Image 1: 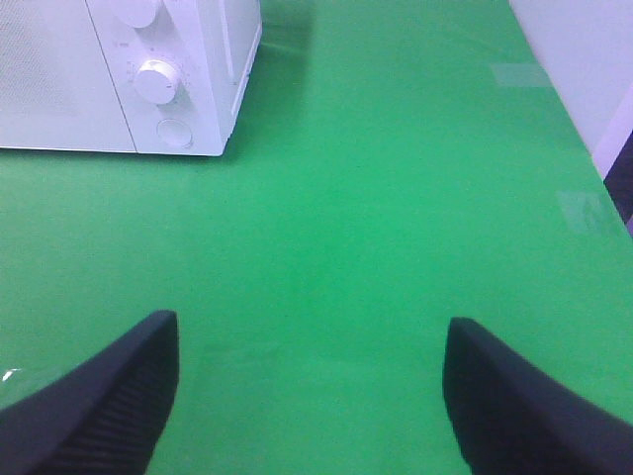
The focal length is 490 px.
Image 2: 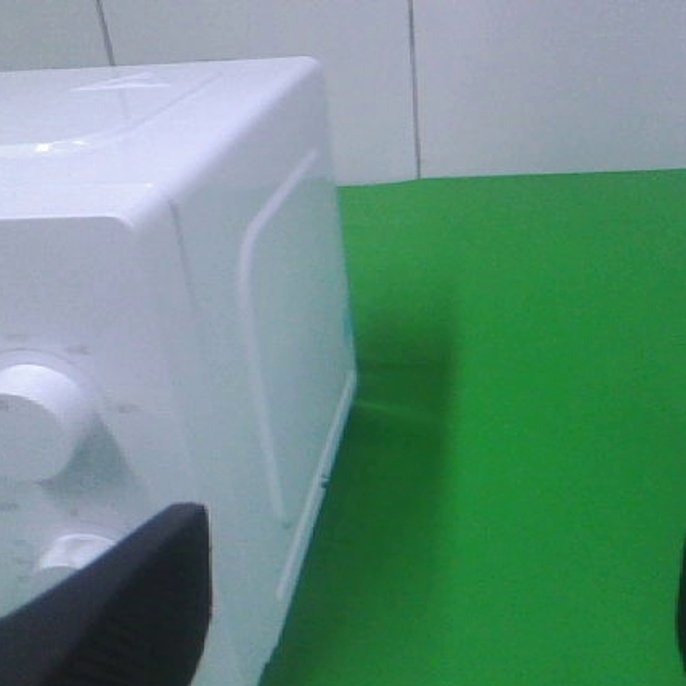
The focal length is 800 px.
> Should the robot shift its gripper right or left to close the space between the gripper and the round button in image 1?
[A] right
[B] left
B
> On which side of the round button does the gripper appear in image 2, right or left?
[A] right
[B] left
A
